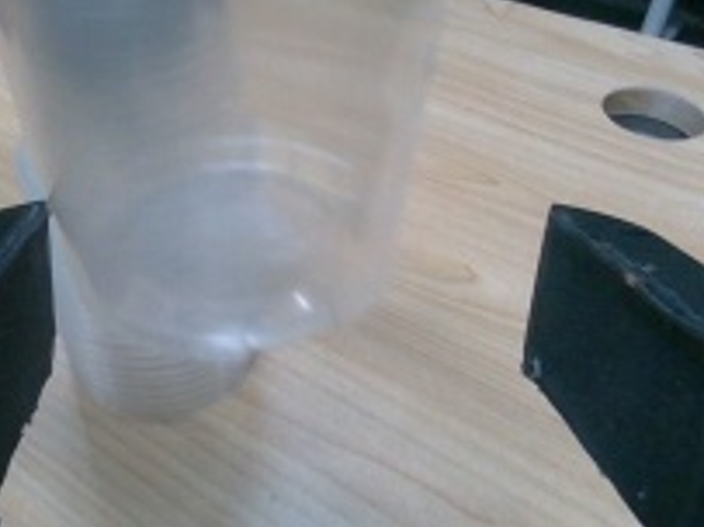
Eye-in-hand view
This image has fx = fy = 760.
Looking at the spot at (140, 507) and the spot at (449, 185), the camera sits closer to the spot at (140, 507).
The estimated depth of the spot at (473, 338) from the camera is 294mm.
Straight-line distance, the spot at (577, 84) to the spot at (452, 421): 242mm.
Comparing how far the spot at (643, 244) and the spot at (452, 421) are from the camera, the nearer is the spot at (643, 244).
